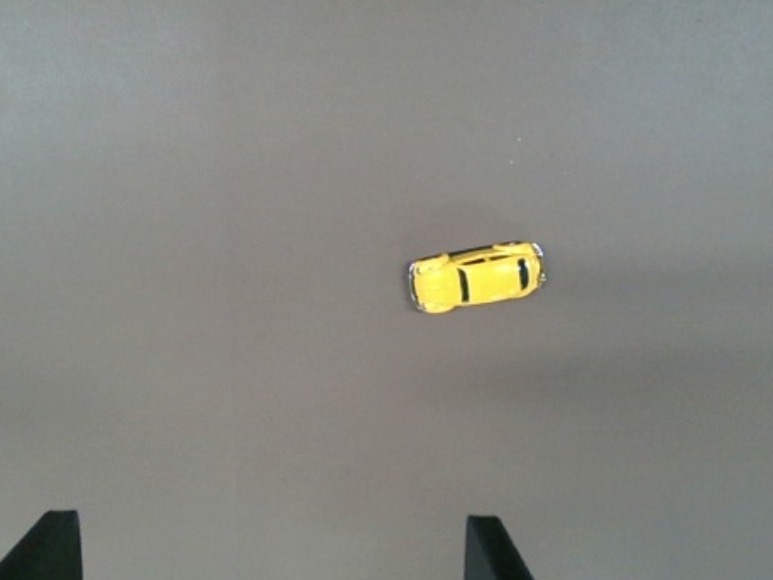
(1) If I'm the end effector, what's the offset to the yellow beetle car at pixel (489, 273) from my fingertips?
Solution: Head 150 mm right, 32 mm up and 373 mm forward.
